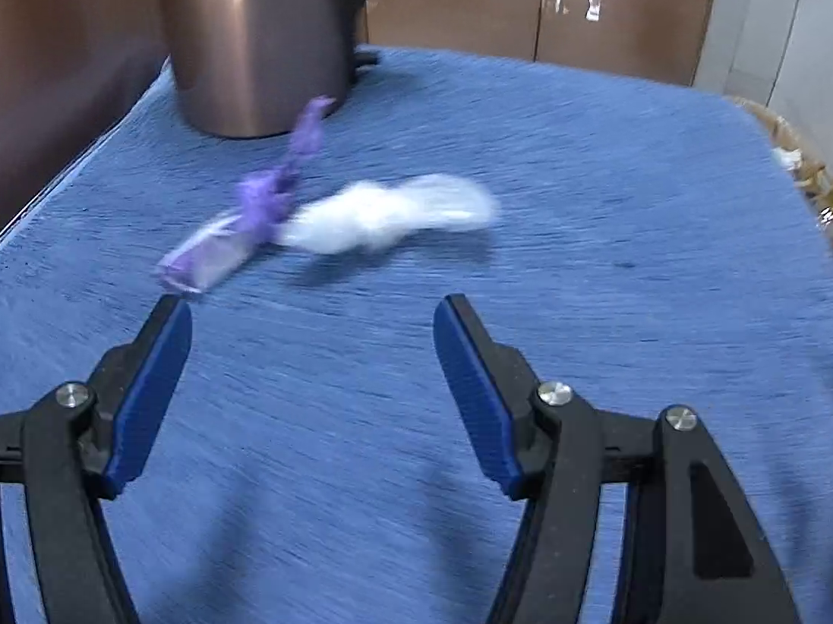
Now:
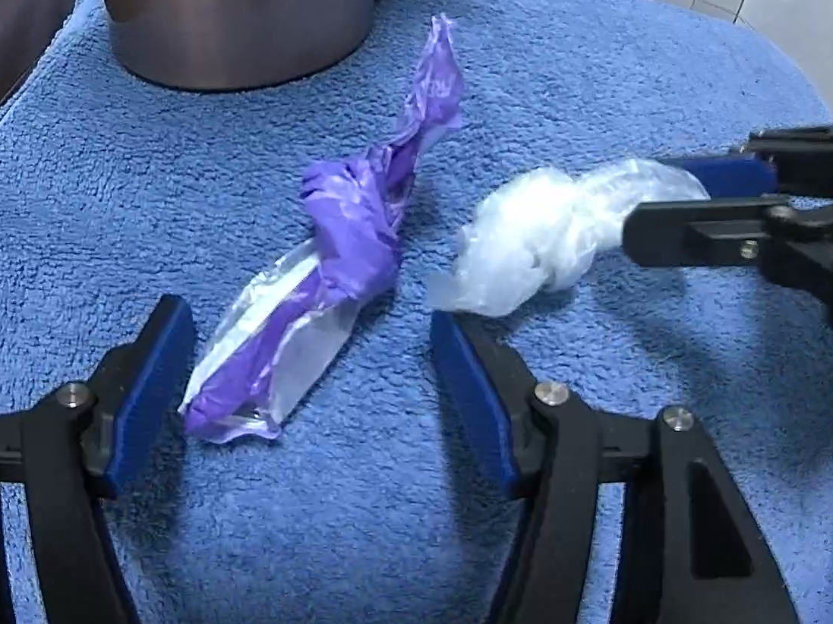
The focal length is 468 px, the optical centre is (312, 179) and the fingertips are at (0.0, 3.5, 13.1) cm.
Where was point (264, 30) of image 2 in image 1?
[264, 103]
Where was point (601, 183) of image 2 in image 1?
[407, 193]
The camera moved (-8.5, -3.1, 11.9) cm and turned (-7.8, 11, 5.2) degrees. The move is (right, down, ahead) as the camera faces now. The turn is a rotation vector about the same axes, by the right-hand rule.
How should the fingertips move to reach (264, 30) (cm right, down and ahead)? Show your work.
In image 1: (264, 103)
Lens distortion: small
Without the rotation = (264, 103) rotated by (7.8, -11, -5.2) degrees = (157, 40)
Disparity in x = 157 - 264 = -107 px
Pixels from centre = 157 - 312 = -155 px
Depth = (focal length * move right - pixels from centre * move ahead) / disparity = (468 * (-8.5) - (-155) * 11.9) / (-107) = (-3978 - (-1844.5)) / (-107) = -2133.5 / (-107) = 19.9 cm
Right of the camera ~ -2.1 cm
Down from the camera ~ -6.6 cm
Offset = (right, down, depth) - fingertips = (-2.1, -6.6, 19.9) - (0.0, 3.5, 13.1) = (-2.1, -10.1, 6.8) cm
Would the fingertips close on that exact spot? no
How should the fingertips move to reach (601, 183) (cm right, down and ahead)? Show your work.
In image 1: (407, 193)
Lens distortion: too large to triangulate
Depth ~ 12.2 cm
Right of the camera ~ 8.8 cm
Down from the camera ~ 0.1 cm
Offset = (right, down, depth) - fingertips = (8.8, 0.1, 12.2) - (0.0, 3.5, 13.1) = (8.8, -3.4, -0.9) cm
Would the fingertips close on that exact spot? no
